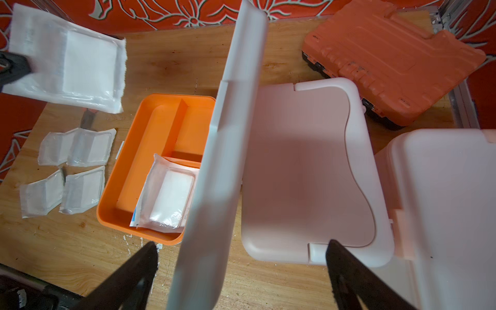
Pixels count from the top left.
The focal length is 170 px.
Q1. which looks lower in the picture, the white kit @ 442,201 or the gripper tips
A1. the gripper tips

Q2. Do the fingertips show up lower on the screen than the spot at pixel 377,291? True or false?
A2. false

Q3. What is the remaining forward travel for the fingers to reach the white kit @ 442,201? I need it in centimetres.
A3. about 6.8 cm

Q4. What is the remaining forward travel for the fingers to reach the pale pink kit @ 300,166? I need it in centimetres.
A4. about 11.4 cm

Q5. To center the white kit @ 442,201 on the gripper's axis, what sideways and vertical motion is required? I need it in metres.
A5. 0.191 m right, 0.026 m down

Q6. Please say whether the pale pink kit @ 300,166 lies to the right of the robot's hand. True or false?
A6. true

